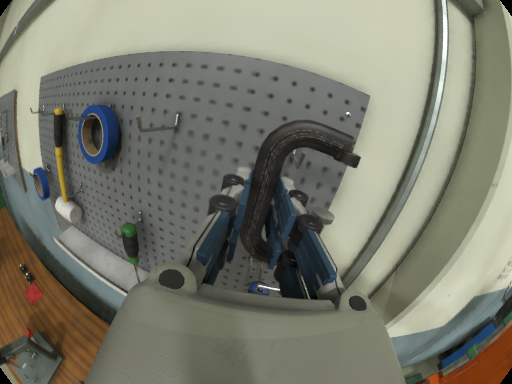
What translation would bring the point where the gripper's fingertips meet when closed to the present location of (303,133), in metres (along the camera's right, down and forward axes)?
(0.031, -0.054, -0.023)

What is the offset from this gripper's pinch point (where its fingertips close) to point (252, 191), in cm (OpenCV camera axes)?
(-0.5, -1.3, 0.5)

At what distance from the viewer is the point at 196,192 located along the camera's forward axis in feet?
0.973

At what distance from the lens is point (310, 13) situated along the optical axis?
178 mm

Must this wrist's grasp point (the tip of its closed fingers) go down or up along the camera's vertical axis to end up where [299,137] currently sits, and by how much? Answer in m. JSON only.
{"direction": "up", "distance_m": 0.051}

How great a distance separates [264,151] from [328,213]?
8.2 cm

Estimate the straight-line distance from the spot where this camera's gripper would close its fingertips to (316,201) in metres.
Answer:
0.155

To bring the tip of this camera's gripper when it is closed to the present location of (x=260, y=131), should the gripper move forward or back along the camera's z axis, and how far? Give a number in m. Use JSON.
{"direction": "forward", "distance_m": 0.096}

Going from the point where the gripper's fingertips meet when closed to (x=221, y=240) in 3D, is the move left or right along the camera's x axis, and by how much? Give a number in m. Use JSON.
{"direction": "left", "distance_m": 0.018}

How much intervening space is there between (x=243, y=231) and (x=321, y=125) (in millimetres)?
114

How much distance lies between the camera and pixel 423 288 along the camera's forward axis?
0.225 metres

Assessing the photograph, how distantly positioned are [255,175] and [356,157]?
0.266 feet

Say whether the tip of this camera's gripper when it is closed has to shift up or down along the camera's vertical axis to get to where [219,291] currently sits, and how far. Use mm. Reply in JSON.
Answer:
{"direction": "down", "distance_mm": 18}

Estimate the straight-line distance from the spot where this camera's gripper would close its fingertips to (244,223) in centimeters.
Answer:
2.8

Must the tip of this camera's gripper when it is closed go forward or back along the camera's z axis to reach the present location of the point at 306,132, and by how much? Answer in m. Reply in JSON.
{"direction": "back", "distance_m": 0.022}

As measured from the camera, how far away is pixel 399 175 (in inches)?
10.11

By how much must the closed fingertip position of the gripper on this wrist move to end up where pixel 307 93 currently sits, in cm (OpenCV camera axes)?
(6.5, -14.1, 6.7)

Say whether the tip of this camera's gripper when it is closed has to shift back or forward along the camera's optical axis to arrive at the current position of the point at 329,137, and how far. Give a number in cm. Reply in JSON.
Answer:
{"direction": "back", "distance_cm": 2.0}

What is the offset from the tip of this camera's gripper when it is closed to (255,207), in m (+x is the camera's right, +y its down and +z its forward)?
(-0.003, 0.000, 0.005)

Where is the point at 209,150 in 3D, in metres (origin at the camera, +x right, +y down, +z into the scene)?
(-0.068, -0.061, 0.265)
